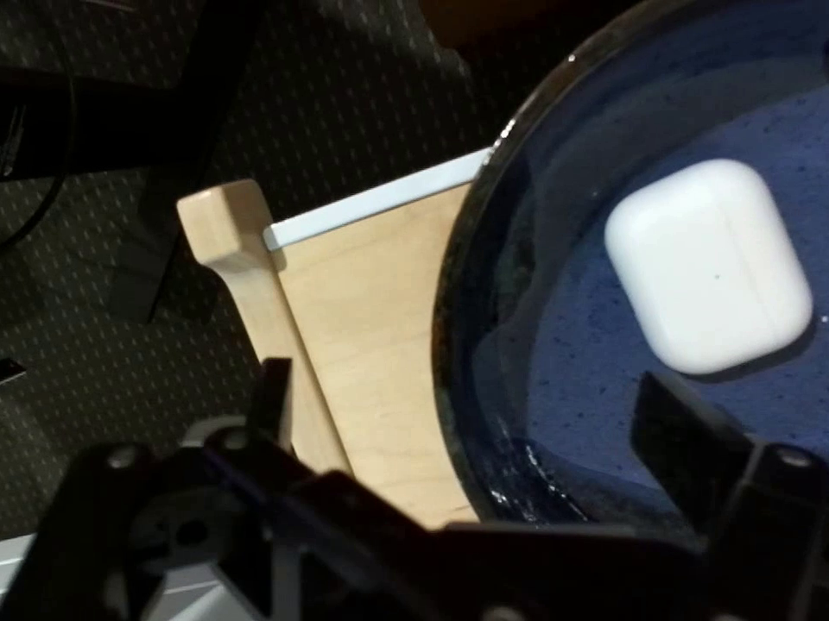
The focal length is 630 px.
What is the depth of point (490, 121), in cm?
89.1
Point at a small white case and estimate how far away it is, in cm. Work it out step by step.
Pixel: (710, 268)
Opposite edges: (668, 175), (748, 362)
Size in pixels = √((748 - 668)² + (362 - 175)²) = 203 px
Real size ≈ 6.4 cm
Distance = focal length · real size / size in pixels = 630 · 6.4 / 203 = 19.9 cm
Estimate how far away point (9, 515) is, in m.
1.222
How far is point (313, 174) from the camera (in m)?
0.955
